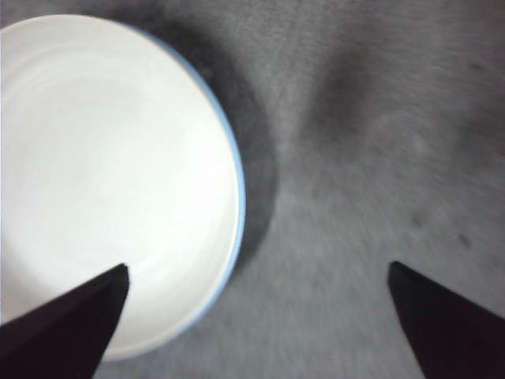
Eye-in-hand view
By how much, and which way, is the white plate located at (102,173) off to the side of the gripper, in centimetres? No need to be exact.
left: 10 cm
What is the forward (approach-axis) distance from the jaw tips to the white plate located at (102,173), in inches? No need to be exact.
~4 in
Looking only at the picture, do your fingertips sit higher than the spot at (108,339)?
yes
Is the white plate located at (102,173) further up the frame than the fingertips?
yes
